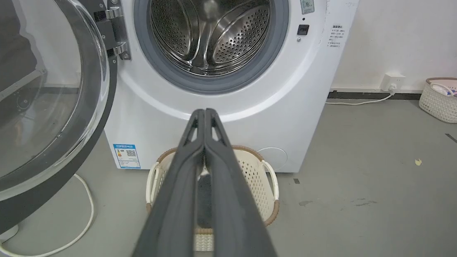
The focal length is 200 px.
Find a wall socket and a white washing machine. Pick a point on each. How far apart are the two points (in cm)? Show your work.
Wall socket: at (394, 78), depth ~ 100.7 cm
White washing machine: at (239, 23), depth ~ 73.3 cm
Gap in the image plane ~ 86.4 cm
Depth gap = 100.7 - 73.3 = 27.4 cm
Total distance = sqrt(gap in the image plane**2 + depth gap**2) = sqrt(86.4**2 + 27.4**2) = 90.6 cm
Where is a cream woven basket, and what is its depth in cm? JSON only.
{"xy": [253, 164], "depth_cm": 57.1}
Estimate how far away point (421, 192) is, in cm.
61.6
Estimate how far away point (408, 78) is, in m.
1.038
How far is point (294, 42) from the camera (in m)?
0.452
